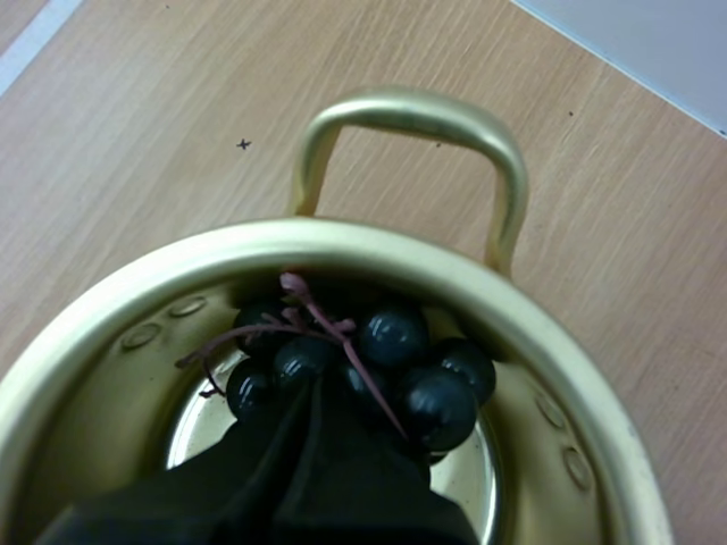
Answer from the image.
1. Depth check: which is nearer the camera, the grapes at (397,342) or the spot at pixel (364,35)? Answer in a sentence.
Between the spot at pixel (364,35) and the grapes at (397,342), the nearer to the camera turns out to be the grapes at (397,342).
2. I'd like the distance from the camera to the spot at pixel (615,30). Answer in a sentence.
The spot at pixel (615,30) appears at a camera distance of 7.2 in.
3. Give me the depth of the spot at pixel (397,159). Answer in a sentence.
The camera is separated from the spot at pixel (397,159) by 7.1 in.
